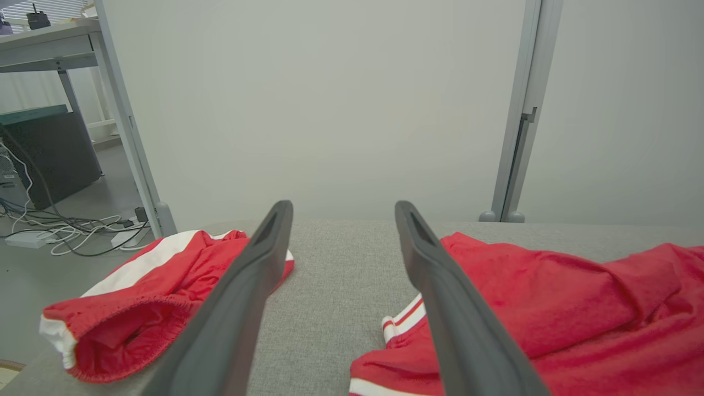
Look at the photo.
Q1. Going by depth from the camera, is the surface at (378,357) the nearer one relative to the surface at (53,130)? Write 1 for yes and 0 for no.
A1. 1

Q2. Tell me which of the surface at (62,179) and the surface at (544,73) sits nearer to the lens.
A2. The surface at (544,73)

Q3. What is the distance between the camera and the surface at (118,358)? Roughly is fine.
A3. Approx. 21 cm

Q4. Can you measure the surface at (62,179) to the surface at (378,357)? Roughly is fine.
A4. Approx. 216 cm

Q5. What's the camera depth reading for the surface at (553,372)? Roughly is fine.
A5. Approx. 19 cm

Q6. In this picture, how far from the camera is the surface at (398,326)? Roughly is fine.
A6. Approx. 24 cm

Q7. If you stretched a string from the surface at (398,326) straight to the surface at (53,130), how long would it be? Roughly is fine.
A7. Approx. 214 cm

